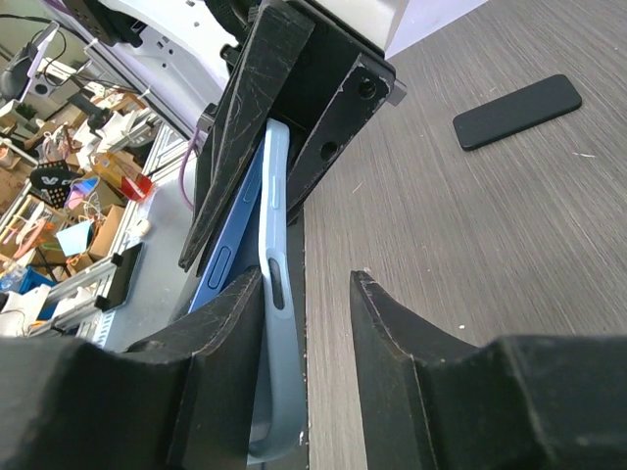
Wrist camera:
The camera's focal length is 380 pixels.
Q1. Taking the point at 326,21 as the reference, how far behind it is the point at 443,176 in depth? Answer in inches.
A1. Close to 13.9 inches.

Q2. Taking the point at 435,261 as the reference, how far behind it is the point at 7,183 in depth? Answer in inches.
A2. Close to 117.6 inches.

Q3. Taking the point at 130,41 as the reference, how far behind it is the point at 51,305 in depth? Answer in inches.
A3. Close to 20.4 inches.

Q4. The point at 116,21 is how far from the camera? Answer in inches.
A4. Looks like 16.7 inches.

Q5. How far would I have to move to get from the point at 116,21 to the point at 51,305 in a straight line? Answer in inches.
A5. 32.3 inches

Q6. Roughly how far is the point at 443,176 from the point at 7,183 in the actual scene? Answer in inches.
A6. It's about 164.5 inches.

